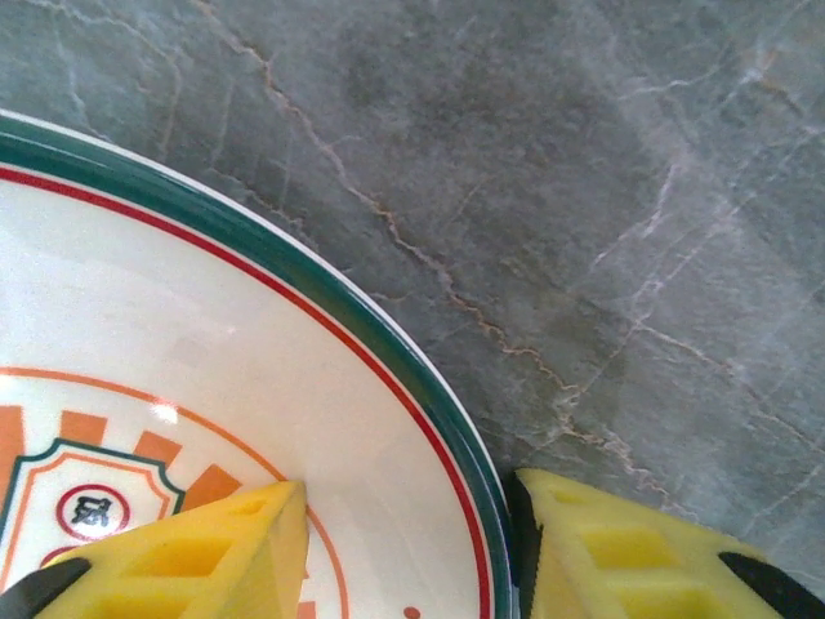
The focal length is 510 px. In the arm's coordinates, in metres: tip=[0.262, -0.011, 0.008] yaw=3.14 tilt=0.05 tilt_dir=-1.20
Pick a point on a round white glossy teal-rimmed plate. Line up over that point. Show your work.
Round white glossy teal-rimmed plate: pixel (190, 361)
Going straight down, the gripper lands at: (412, 498)
Offset right in the picture ≈ -0.033 m
Offset up in the picture ≈ 0.032 m
Picture right, in the arm's axes = (cos(yaw), sin(yaw)) = (cos(3.14), sin(3.14)) = (-1.000, 0.002)
Picture up, in the arm's axes = (-sin(yaw), cos(yaw)) = (-0.002, -1.000)
Move = offset right · picture right + offset up · picture up = -0.033 · (-1.000, 0.002) + 0.032 · (-0.002, -1.000) = (0.033, -0.032) m
New position = tip + move = (0.262, -0.011) + (0.033, -0.032) = (0.295, -0.043) m
Length of the move = √(0.033² + (-0.032)²) = 0.046 m
Lined up to begin with (within 0.02 m)? 0.046 ≥ 0.02, so no
